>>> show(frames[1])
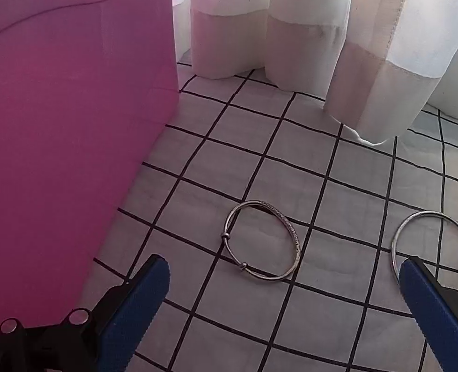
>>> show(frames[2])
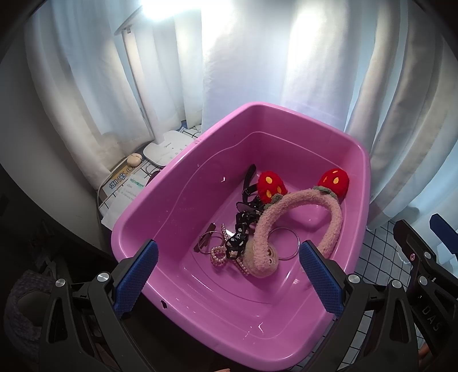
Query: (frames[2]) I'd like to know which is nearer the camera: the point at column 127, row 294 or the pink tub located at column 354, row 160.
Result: point at column 127, row 294
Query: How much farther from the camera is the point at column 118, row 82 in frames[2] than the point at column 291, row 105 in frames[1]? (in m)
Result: 0.083
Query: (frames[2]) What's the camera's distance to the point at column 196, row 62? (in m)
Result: 0.373
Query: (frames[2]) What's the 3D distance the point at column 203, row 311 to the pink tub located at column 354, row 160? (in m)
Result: 0.323
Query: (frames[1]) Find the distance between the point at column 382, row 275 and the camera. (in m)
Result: 0.153
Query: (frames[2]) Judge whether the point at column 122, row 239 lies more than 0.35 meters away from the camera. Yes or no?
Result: no
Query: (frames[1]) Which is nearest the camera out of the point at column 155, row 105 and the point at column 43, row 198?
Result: point at column 43, row 198
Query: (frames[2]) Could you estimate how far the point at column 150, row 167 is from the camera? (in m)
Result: 0.486
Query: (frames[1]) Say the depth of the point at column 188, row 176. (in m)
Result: 0.200
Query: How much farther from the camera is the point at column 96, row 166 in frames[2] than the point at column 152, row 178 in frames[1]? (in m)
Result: 0.203
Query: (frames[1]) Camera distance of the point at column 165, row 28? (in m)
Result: 0.161
